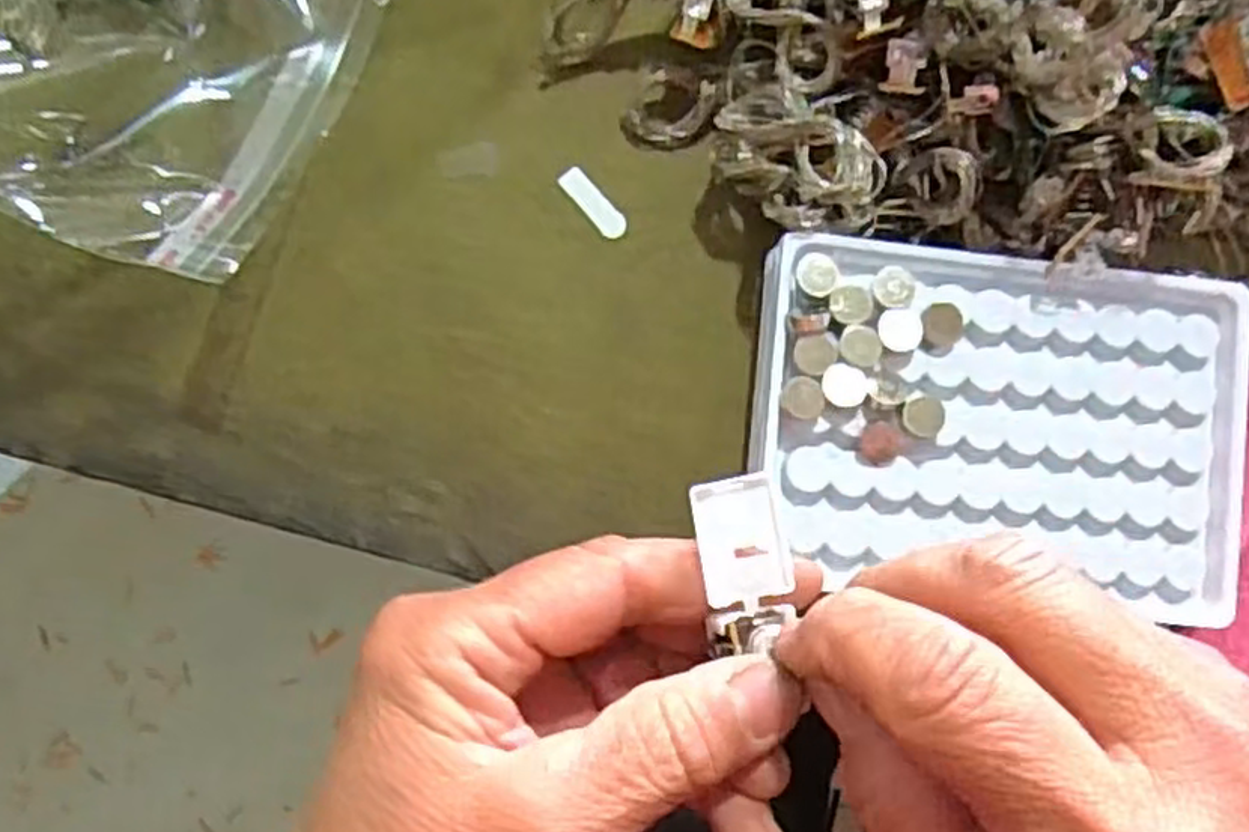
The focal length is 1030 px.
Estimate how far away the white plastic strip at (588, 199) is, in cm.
29.4
